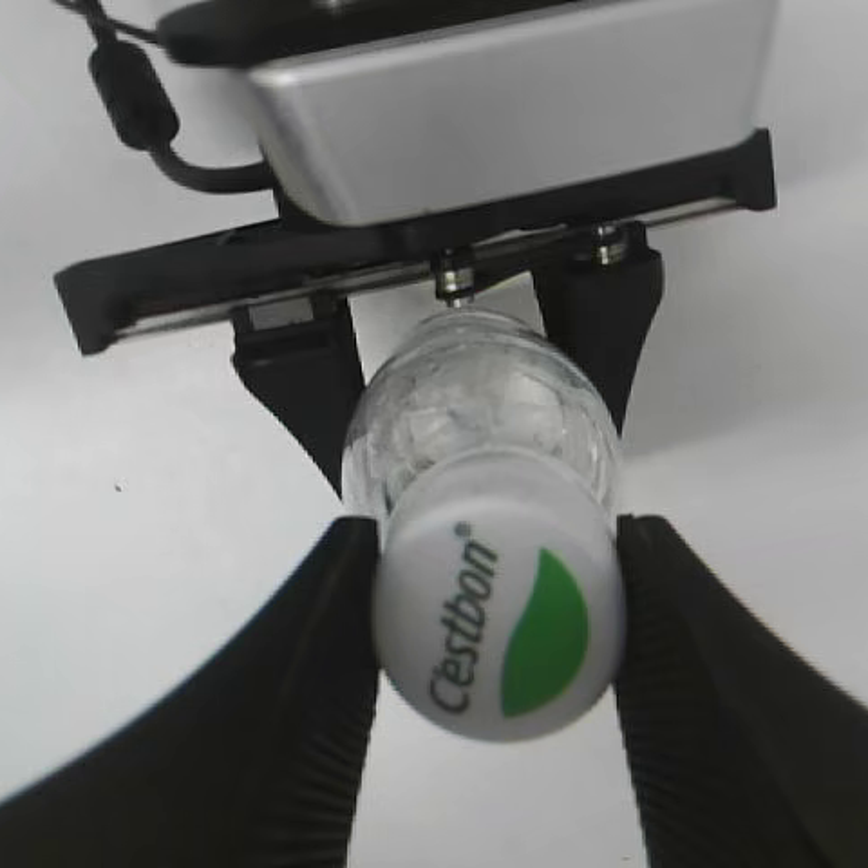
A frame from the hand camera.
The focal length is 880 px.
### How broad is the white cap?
2.8 centimetres

